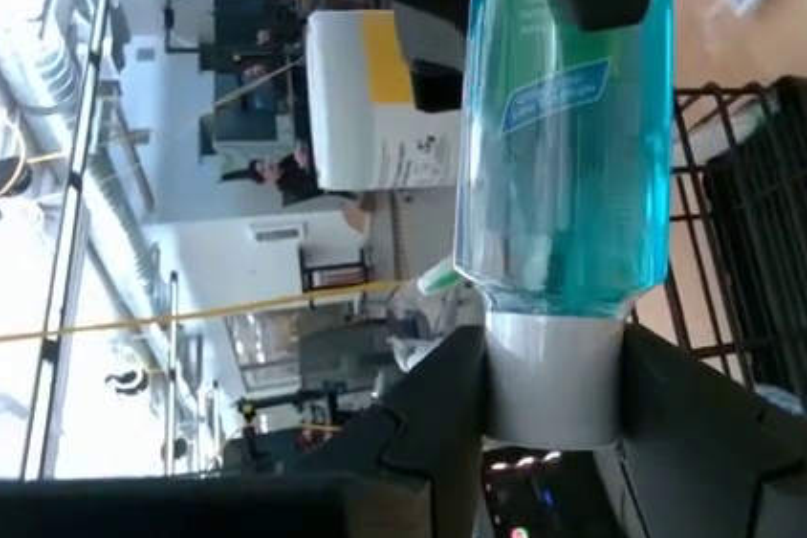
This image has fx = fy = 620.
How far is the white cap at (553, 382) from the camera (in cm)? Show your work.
Physical size ≈ 1.9 cm
Edge pixels: (552, 449), (554, 317)
Apparent size = √((554 - 552)² + (449 - 317)²) = 132 px
Depth = focal length · physical size / apparent size = 620 · 1.9 / 132 = 8.9 cm
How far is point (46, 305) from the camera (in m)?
3.838
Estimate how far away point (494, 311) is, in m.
0.097
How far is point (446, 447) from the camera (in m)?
0.067
